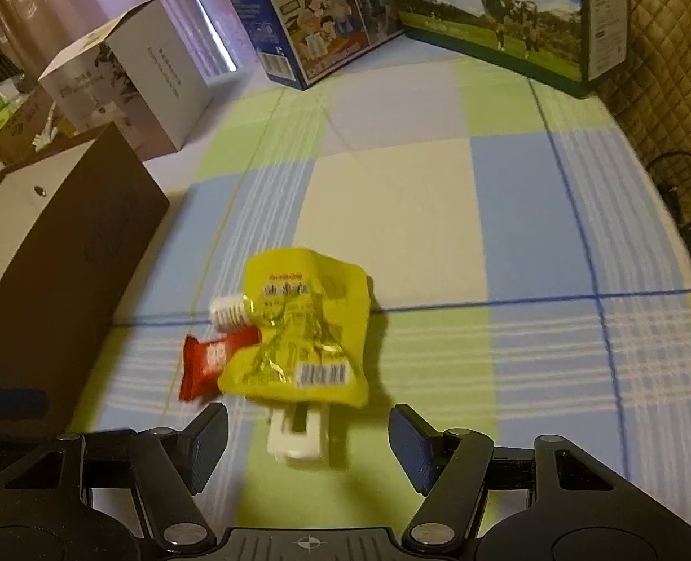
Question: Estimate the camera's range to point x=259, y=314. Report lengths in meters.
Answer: About 0.24m

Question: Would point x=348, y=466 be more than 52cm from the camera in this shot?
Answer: No

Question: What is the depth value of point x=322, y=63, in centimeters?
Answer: About 47cm

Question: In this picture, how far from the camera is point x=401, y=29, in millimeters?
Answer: About 511mm

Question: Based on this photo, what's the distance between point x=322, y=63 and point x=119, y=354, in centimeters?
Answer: About 40cm

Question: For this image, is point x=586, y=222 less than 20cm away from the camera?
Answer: No

